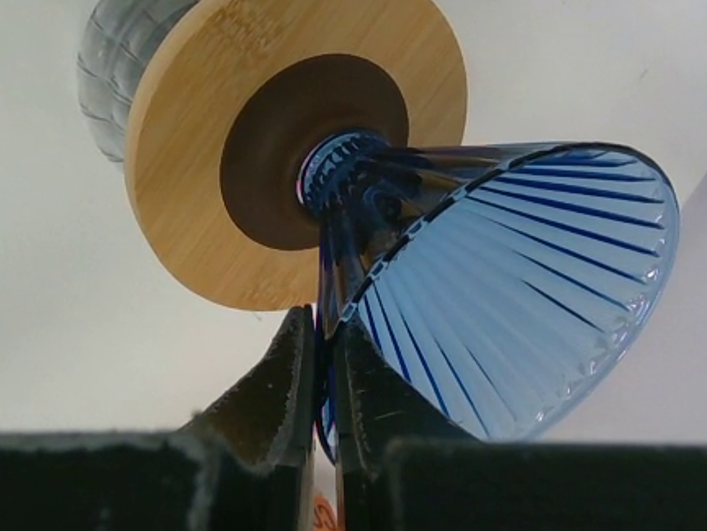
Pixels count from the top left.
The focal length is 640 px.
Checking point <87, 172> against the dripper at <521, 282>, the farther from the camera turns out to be point <87, 172>.
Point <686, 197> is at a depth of 22.9 inches.
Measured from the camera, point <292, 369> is 4.0 inches away.
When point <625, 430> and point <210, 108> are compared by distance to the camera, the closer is point <210, 108>.
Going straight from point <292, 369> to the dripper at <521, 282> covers 3.7 inches.
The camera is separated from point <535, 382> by 6.9 inches.
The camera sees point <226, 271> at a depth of 8.2 inches.
